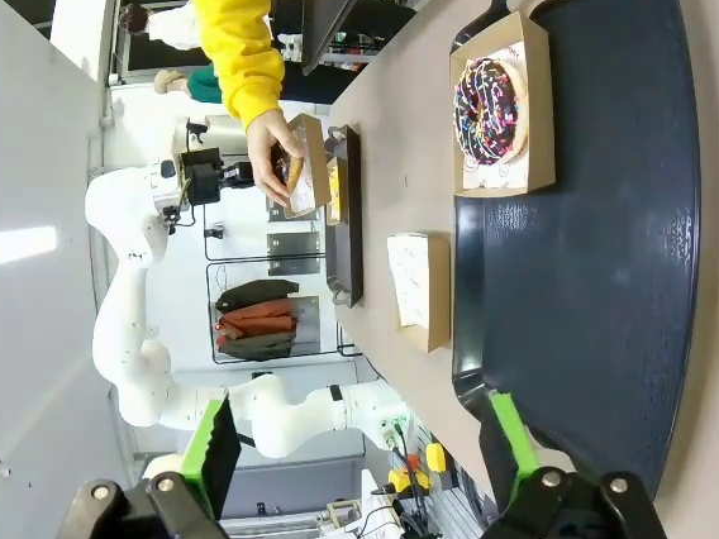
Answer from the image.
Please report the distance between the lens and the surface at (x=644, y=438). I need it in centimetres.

Roughly 24.7 cm.

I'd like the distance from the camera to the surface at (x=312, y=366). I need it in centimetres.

Roughly 454.2 cm.

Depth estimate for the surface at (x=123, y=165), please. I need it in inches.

Roughly 154.7 in.

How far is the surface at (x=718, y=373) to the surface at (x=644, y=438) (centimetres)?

Roughly 7.4 cm.

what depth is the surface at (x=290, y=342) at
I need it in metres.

Roughly 4.371 m.

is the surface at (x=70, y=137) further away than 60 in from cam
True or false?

True.

